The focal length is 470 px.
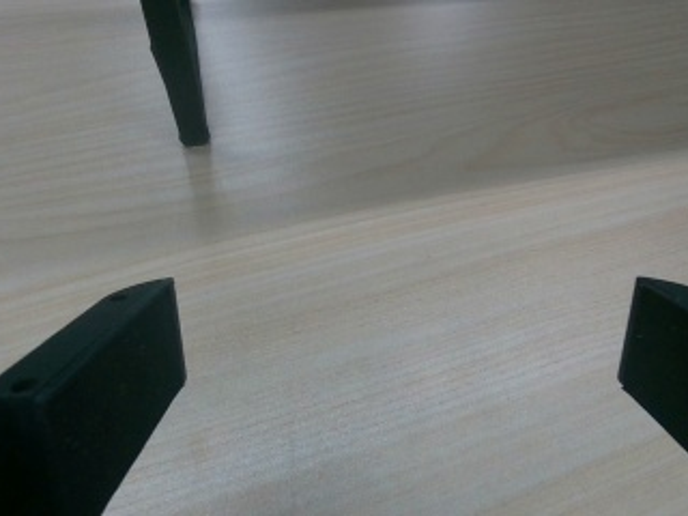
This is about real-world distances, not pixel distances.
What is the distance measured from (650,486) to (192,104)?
0.210 meters

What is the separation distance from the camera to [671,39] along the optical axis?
0.320 metres

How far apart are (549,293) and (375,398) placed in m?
0.080

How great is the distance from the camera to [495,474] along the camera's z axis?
13.2 centimetres

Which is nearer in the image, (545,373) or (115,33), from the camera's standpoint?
(545,373)

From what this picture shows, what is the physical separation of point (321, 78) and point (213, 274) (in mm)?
144

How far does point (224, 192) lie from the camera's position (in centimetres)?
20.2

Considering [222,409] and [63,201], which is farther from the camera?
[63,201]

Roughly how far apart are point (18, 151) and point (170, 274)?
0.107 metres

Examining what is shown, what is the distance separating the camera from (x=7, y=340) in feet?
0.507

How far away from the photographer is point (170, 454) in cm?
13.4

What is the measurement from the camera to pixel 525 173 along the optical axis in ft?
0.718

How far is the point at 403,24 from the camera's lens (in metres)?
0.312

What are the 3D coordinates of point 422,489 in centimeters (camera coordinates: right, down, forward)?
(2.2, 6.5, 13.0)

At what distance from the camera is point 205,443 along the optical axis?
0.136 metres

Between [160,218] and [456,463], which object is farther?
[160,218]

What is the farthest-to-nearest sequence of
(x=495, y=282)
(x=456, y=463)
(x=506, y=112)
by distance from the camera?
(x=506, y=112) > (x=495, y=282) > (x=456, y=463)

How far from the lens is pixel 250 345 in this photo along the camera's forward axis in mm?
157

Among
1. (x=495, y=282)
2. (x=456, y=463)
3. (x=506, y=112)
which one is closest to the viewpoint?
(x=456, y=463)

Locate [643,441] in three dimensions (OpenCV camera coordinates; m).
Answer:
(0.093, 0.057, 0.140)

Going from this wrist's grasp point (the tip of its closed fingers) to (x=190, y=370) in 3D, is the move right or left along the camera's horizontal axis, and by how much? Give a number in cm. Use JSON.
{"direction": "left", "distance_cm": 6.3}

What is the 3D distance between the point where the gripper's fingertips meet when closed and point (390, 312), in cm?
5.4

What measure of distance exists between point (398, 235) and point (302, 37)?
0.172 m

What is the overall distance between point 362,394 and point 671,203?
0.174 meters

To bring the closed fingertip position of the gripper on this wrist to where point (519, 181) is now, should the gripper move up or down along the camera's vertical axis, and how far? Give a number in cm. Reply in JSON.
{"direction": "up", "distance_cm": 4.3}

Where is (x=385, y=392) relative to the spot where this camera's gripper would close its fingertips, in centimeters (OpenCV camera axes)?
(0.0, 3.5, 3.4)

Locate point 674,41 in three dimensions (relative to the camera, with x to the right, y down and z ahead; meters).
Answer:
(0.232, -0.152, 0.317)
